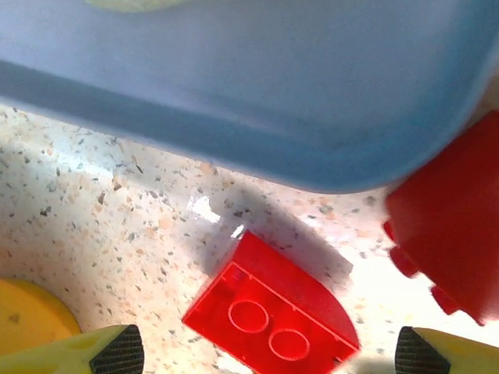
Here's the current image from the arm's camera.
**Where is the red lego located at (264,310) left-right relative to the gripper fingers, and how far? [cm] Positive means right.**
-0.1

